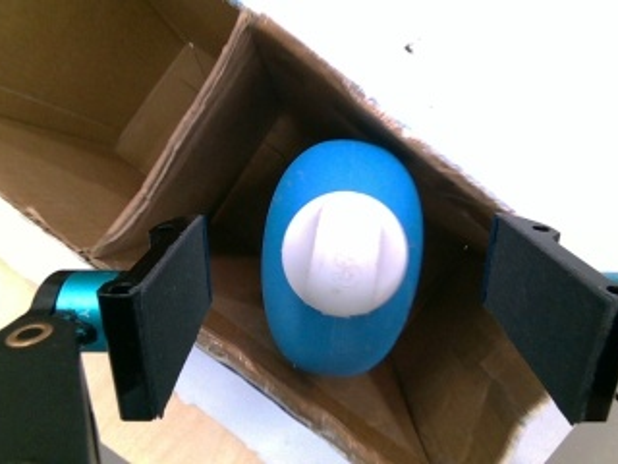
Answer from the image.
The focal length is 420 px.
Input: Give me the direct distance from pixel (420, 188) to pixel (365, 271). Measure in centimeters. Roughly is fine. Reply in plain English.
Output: The actual distance between pixel (420, 188) and pixel (365, 271) is close to 8 centimeters.
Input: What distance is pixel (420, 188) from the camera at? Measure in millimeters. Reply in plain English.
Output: The z-distance from the camera to pixel (420, 188) is 177 millimeters.
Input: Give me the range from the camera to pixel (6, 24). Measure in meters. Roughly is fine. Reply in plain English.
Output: Pixel (6, 24) has a depth from the camera of 0.17 meters.
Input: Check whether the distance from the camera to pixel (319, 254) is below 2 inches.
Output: no
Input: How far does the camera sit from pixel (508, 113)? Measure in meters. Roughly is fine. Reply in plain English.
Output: The depth of pixel (508, 113) is 0.29 meters.
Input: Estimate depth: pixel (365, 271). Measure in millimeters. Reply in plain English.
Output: Pixel (365, 271) sits 104 millimeters from the camera.
